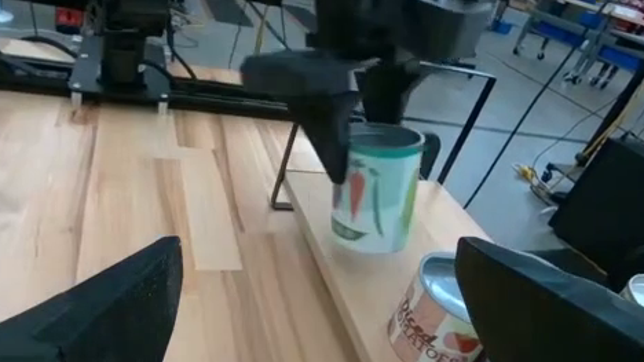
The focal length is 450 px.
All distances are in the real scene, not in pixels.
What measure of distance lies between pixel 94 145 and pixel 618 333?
51.6 cm

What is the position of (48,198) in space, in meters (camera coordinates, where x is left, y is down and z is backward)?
(0.252, 0.017, -0.391)

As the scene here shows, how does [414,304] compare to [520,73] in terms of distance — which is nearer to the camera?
[414,304]

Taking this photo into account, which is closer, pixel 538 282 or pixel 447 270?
pixel 538 282

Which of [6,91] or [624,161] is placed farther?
[624,161]

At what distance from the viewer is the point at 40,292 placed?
309mm

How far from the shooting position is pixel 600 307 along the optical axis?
0.073 m

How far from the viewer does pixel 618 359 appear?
0.066 meters

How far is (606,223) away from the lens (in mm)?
2165

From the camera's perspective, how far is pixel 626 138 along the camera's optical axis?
2.216m

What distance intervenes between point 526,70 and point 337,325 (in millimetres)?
5355

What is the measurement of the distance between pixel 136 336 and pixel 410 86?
307mm

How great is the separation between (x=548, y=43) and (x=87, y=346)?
6.111 metres

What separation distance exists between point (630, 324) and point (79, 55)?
685 mm

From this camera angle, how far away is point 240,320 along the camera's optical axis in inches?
13.64

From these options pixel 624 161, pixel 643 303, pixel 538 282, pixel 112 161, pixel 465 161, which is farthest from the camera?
pixel 465 161

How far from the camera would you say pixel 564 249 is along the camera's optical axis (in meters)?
2.268

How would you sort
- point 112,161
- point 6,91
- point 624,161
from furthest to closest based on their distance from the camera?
point 624,161 > point 6,91 > point 112,161

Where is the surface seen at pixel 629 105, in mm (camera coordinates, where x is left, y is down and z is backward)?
(-1751, -434, -2682)

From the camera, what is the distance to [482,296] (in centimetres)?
9.8

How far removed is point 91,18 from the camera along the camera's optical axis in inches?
20.96

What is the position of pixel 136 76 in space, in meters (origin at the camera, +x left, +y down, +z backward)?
(0.249, -0.141, -0.578)

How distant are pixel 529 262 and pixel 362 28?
0.229m
